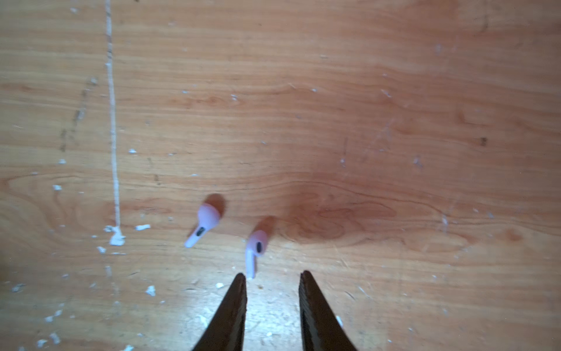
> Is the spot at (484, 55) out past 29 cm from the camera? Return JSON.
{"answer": false}
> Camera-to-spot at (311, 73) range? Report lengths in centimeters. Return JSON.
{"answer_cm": 14.2}
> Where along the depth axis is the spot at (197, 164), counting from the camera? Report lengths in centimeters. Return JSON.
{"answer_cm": 14.4}
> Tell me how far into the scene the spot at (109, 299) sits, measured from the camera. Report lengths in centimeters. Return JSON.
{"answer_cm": 14.4}
